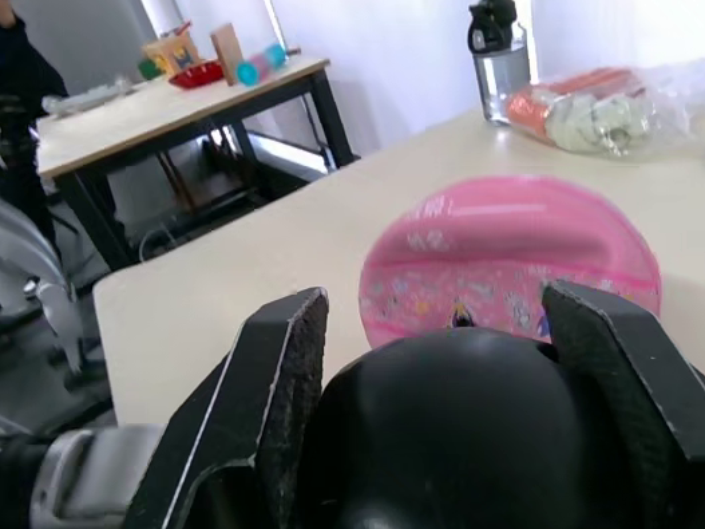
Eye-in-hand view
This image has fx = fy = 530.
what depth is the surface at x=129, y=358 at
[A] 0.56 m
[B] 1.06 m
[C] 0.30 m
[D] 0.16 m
A
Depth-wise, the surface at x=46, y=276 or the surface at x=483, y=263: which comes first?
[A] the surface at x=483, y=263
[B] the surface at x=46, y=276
A
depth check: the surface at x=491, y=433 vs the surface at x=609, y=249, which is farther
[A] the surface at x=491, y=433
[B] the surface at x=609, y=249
B
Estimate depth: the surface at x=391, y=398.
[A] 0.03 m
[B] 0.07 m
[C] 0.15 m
B
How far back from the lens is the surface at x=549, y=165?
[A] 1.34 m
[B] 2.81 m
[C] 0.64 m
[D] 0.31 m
C
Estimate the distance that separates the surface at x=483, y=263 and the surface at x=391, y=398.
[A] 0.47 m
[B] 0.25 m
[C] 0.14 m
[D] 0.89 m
B
